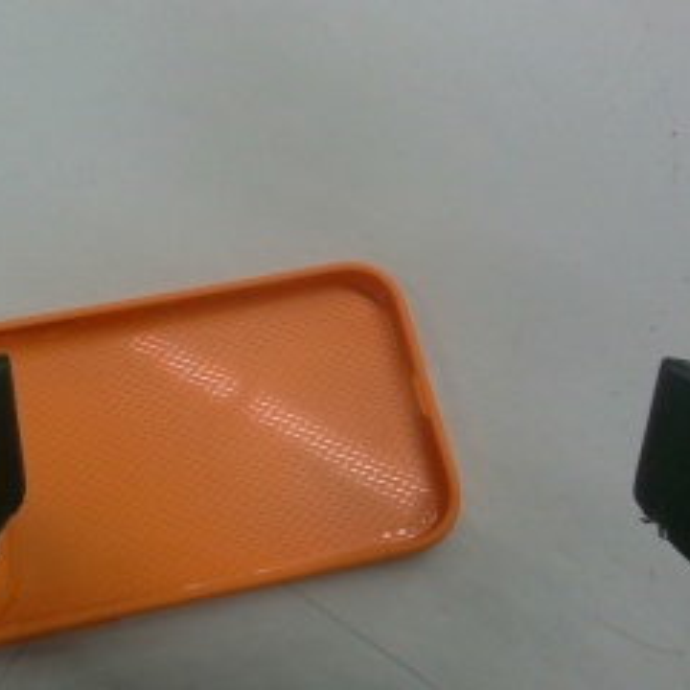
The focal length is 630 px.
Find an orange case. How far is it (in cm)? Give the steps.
Location: (237, 461)
Opposite edges: (92, 309), (156, 604)
Span in pixels = √((156 - 92)² + (604 - 309)²) = 302 px
True span ≈ 7.6 cm
Depth = focal length · true span / span in pixels = 630 · 7.6 / 302 = 15.9 cm
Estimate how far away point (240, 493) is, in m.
0.16
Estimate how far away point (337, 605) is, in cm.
14.9
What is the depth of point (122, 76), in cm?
20.1
